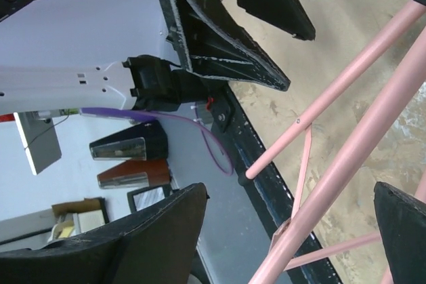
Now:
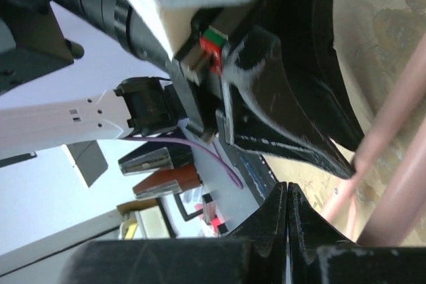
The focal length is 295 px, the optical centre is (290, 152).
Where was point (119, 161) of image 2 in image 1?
[91, 145]
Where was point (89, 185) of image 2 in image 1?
[37, 171]
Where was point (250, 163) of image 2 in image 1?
[244, 148]
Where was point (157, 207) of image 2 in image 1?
[99, 212]
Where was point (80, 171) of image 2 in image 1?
[31, 155]
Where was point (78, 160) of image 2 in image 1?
[32, 143]
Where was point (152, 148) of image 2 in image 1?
[129, 136]
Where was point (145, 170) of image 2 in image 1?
[117, 157]
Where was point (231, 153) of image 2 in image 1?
[223, 139]
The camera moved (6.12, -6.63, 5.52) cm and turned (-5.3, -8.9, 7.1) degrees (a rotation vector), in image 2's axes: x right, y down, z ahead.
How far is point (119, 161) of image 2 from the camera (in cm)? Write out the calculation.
Same point in image 1: (91, 145)
Lens distortion: small
With the camera's turn undone = (91, 145) rotated by (5.3, 8.9, -7.1) degrees = (150, 139)
Parallax in x = 150 - 119 = 31 px
Pixels from centre = 150 - 290 = -140 px
Depth = (focal length * move right - pixels from centre * move ahead) / parallax = (295 * 6.12 - (-140) * 5.52) / 31 = (1805.4 - (-772.8)) / 31 = 2578.2 / 31 = 83.2 cm
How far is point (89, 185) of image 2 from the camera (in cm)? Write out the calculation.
Same point in image 1: (37, 171)
Lens distortion: small
With the camera's turn undone = (37, 171) rotated by (5.3, 8.9, -7.1) degrees = (111, 168)
Parallax in x = 111 - 89 = 22 px
Pixels from centre = 111 - 290 = -179 px
Depth = (focal length * move right - pixels from centre * move ahead) / parallax = (295 * 6.12 - (-179) * 5.52) / 22 = (1805.4 - (-988.08)) / 22 = 2793.48 / 22 = 127.0 cm
